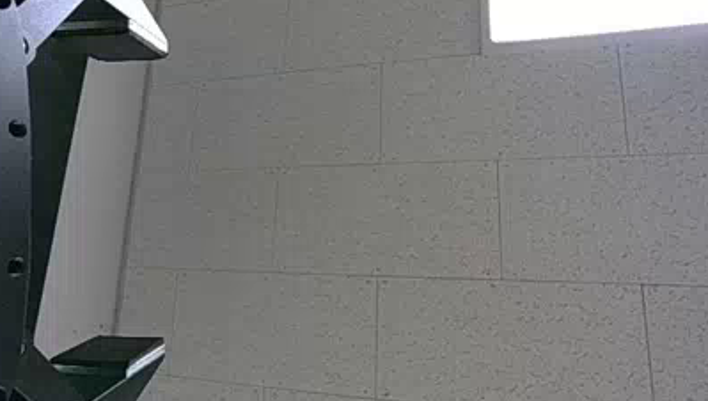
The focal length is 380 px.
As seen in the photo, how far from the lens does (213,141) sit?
116.6 centimetres

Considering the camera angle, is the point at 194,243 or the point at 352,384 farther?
the point at 194,243

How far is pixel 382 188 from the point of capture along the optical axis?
3.353 ft

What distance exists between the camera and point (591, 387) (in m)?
0.837

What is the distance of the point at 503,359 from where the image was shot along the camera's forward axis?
2.906 feet

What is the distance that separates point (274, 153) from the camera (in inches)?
43.81

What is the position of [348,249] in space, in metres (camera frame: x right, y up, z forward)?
(-0.014, -0.129, 1.014)

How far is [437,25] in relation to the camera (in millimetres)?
1067

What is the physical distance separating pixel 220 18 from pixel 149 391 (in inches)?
45.57

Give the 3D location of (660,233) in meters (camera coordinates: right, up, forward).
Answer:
(0.691, -0.074, 0.859)

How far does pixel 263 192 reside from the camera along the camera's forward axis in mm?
1098

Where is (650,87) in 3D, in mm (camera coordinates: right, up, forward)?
(712, 271, 915)

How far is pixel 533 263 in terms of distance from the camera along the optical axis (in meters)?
0.907

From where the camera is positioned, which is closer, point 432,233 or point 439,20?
point 432,233

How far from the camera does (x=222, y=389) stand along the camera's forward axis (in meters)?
1.024

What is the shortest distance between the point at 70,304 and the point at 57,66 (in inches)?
23.81

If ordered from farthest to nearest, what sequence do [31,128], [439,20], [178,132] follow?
1. [178,132]
2. [439,20]
3. [31,128]

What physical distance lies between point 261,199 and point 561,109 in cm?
82.6

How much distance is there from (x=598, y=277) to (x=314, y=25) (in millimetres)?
1020

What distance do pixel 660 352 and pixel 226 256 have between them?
1.071 meters

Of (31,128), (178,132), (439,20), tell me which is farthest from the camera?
(178,132)

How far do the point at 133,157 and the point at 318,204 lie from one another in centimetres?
64.1

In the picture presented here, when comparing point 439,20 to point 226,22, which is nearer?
point 439,20
